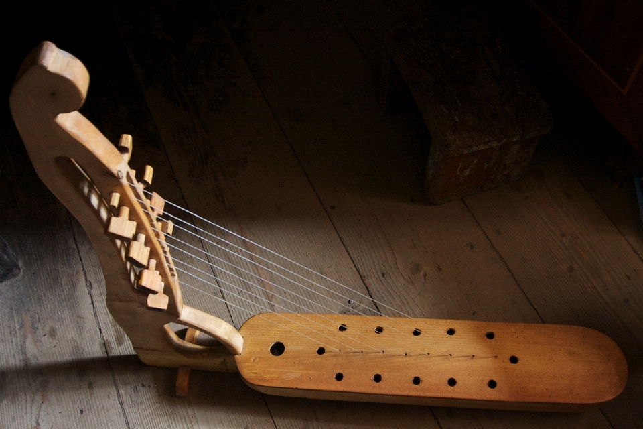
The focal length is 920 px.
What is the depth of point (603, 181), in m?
1.30
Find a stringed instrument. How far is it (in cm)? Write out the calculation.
Location: (282, 337)
Opposite edges: (15, 121), (601, 403)
Size in pixels = sqrt((601 - 15)^2 + (403 - 121)^2) = 650 px
Physical size: about 76.7 cm
Distance = focal length * physical size / size in pixels = 920 * 76.7 / 650 = 108.6 cm
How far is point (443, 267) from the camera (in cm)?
123.4
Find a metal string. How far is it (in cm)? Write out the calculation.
Location: (271, 270)
Opposite edges: (132, 184), (440, 332)
Size in pixels = sqrt((440 - 132)^2 + (332 - 184)^2) = 342 px
Physical size: about 45.2 cm
Distance = focal length * physical size / size in pixels = 920 * 45.2 / 342 = 121.6 cm
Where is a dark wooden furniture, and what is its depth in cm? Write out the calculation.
Location: (465, 100)
Opposite edges: (426, 16), (504, 184)
Size in pixels = sqrt((504 - 426)^2 + (184 - 16)^2) = 185 px
Physical size: about 24.9 cm
Distance = focal length * physical size / size in pixels = 920 * 24.9 / 185 = 123.8 cm
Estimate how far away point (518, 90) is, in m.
1.22
